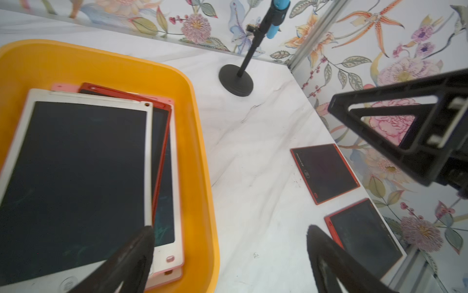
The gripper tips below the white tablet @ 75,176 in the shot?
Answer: Yes.
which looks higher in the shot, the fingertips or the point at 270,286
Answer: The fingertips.
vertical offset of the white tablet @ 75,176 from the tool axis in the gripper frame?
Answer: Down 4.3 centimeters.
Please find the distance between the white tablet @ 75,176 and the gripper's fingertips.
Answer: Approx. 23.2 centimeters.
